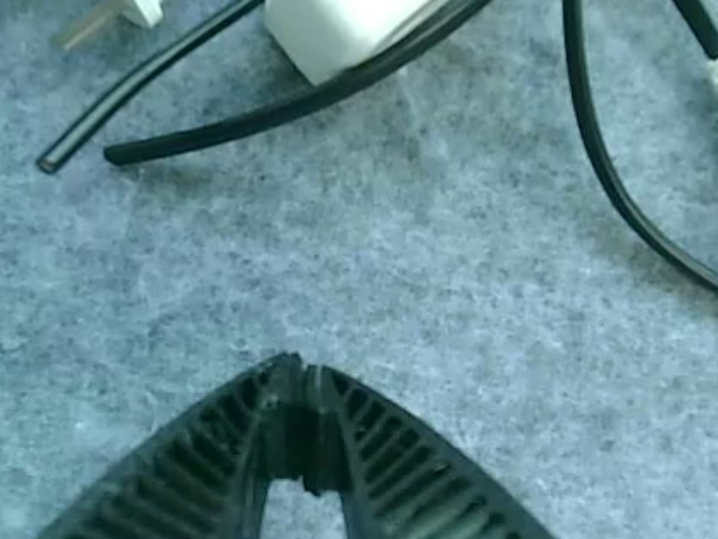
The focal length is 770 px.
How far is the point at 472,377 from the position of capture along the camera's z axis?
5.83 inches

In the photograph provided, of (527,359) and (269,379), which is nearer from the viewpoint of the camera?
(269,379)

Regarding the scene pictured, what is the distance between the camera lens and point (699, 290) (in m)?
0.15

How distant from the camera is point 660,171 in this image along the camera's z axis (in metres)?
0.16

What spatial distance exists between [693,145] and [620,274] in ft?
0.11

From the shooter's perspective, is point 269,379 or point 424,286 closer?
point 269,379

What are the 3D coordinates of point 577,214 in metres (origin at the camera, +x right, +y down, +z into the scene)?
(0.044, -0.011, 0.154)

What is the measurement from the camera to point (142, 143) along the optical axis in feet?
0.48

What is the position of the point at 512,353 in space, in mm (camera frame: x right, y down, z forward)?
(29, 16, 149)

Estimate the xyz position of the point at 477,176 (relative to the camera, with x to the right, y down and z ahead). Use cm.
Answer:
(2.4, -1.9, 15.3)

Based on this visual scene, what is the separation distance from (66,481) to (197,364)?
1.19 inches

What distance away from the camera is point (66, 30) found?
15.1cm

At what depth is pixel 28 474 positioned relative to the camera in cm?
14.1

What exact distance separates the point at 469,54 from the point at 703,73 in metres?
0.05

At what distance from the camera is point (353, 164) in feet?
0.50

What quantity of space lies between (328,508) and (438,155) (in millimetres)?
70

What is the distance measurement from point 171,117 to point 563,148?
7.8 centimetres

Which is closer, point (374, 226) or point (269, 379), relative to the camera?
point (269, 379)

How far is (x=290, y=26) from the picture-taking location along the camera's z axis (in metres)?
0.13

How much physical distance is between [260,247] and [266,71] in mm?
36

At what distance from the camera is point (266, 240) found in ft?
0.49
